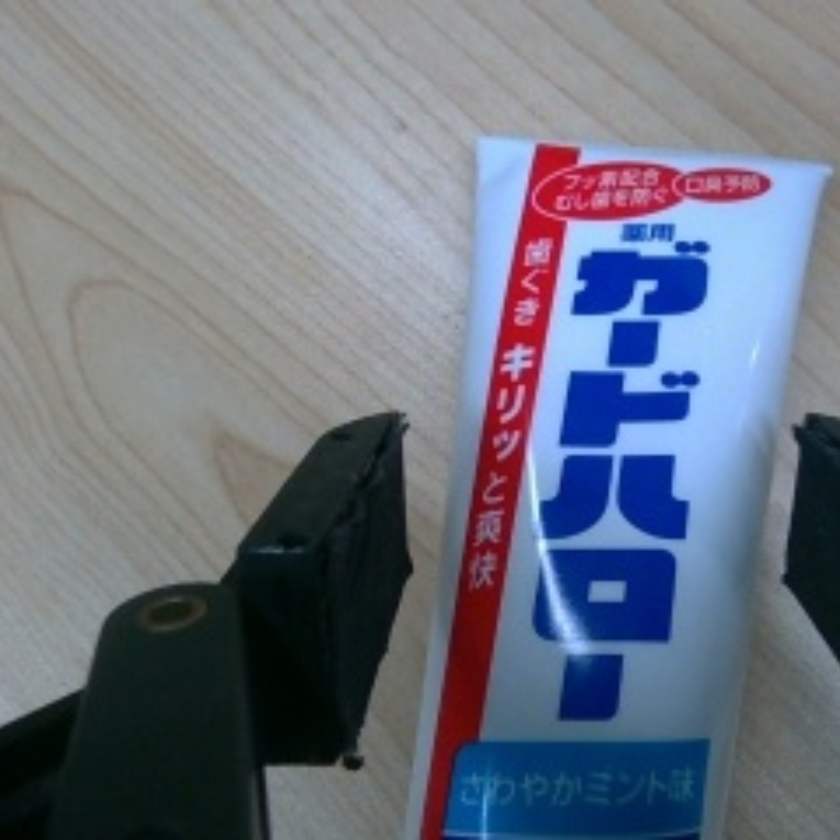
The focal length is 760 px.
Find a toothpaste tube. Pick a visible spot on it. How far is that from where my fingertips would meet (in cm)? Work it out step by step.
Where the fingertips would meet: at (594, 463), depth ≈ 11.2 cm
Toothpaste tube: at (642, 253), depth ≈ 11.6 cm
Forward = object depth - fingertip depth = 11.6 - 11.2 = 0.4 cm
Right of the fingertips ≈ 0.8 cm
Down from the fingertips ≈ -3.2 cm
Distance = sqrt(forward^2 + right^2 + down^2) = sqrt(0.4^2 + 0.8^2 + (-3.2)^2) = 3.3 cm
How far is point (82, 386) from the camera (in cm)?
13.9
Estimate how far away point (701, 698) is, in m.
0.09
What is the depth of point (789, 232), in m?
0.12
